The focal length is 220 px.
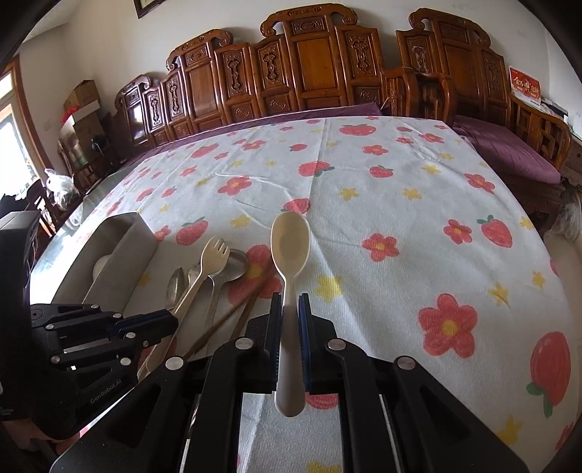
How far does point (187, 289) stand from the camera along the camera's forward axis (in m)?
0.191

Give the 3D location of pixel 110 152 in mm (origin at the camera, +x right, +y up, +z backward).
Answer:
(-1533, 796, -1327)

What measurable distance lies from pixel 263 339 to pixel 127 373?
0.287 ft

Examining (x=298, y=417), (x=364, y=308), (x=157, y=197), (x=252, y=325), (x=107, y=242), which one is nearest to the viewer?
(x=252, y=325)

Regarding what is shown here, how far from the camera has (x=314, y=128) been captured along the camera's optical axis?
1.519 feet

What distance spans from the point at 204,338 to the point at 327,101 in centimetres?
118.9

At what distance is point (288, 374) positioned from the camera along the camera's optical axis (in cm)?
9.1

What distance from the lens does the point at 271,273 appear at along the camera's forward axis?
0.672 ft

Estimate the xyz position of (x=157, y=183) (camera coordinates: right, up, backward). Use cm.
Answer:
(-31.2, 14.8, -45.1)

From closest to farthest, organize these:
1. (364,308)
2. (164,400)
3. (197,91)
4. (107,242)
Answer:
(164,400) < (364,308) < (107,242) < (197,91)

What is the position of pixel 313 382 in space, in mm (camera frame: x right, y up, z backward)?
(8, -46, -66)

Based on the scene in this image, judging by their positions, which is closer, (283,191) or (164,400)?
(164,400)

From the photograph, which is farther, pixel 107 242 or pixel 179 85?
pixel 179 85

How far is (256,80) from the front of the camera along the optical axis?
985 millimetres

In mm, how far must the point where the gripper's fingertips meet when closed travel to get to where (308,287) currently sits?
59

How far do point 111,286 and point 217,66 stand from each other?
1.370 m

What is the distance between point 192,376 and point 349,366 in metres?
0.055

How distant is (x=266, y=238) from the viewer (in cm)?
23.9

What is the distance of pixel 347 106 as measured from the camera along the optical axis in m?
0.942

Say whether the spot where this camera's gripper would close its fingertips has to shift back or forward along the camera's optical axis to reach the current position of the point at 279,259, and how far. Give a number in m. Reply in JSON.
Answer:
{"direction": "forward", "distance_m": 0.030}

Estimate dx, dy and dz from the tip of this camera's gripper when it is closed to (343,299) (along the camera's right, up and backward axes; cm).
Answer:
(4.2, -0.7, -4.3)

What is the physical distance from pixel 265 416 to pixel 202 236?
0.215m

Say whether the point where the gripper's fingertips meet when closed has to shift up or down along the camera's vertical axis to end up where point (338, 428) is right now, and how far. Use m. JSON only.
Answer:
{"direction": "down", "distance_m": 0.080}

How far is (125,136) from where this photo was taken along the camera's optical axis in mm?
1368

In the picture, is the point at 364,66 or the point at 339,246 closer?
the point at 339,246

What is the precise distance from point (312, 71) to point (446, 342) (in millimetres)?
1242

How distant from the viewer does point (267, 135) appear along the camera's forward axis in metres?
0.487
